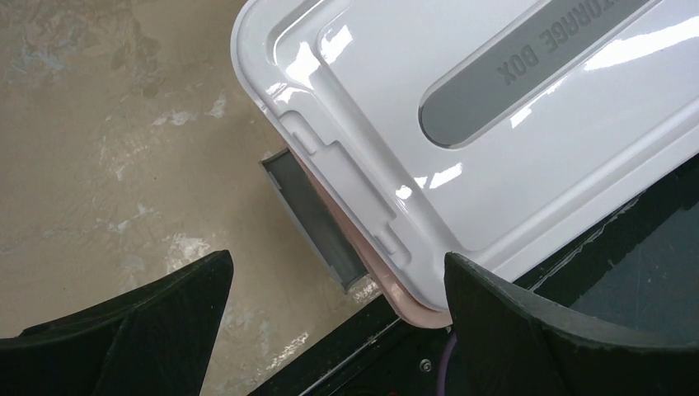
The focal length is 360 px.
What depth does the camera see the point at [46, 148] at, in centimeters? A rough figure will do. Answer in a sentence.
Looking through the camera, the point at [46, 148] is about 31 cm away.

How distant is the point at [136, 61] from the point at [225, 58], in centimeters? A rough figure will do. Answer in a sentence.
As the crow flies, the point at [225, 58] to the point at [136, 61] is 8 cm.

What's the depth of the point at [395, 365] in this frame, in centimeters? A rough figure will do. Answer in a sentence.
Seen from the camera, the point at [395, 365] lies at a depth of 37 cm.

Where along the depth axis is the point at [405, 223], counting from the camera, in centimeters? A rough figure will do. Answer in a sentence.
From the viewpoint of this photo, the point at [405, 223] is 21 cm away.

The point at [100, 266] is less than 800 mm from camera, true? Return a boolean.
True

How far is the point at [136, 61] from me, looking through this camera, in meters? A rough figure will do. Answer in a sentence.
Relative to the camera, the point at [136, 61] sits at a depth of 0.33 m.

